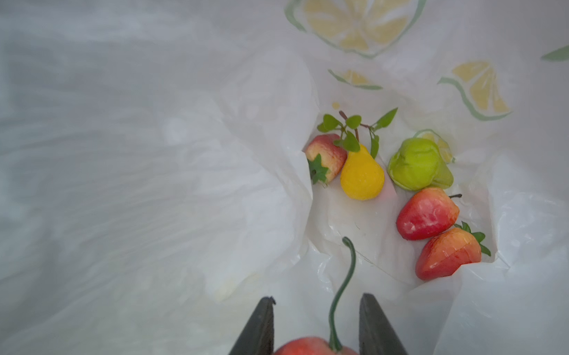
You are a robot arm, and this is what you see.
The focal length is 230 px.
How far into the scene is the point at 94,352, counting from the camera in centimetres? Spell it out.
Twenty-one centimetres.
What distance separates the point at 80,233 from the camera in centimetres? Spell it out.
Twenty-five centimetres.
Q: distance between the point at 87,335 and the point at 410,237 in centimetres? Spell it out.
Thirty-four centimetres.
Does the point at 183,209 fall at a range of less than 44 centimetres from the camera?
Yes.
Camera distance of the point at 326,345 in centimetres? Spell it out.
Eight centimetres.
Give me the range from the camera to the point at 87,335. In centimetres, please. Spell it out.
Twenty-two centimetres.
